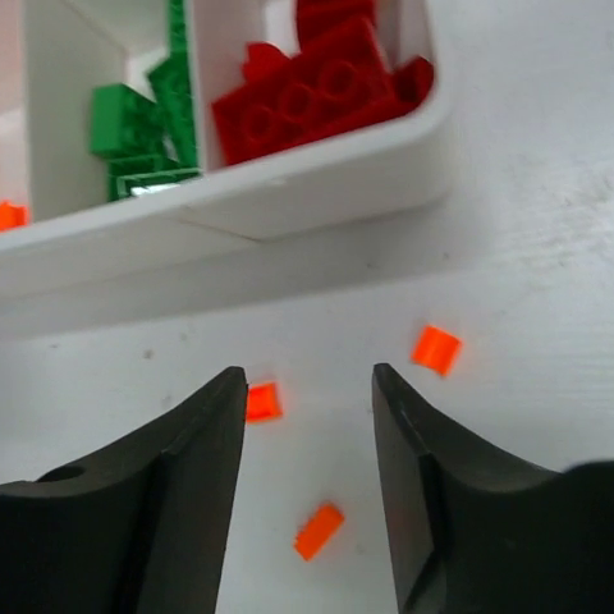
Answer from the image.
Input: If the orange two-stud lego at pixel <262, 399> had been mistakenly moved to exactly where the small orange lego at pixel <439, 348> is, which way would it need to go back in the image, left or right?
Output: left
Input: If columns are counted from the image's right edge, is the small orange lego at pixel <439, 348>'s column number minus the orange two-stud lego at pixel <262, 399>'s positive or negative?
Output: negative
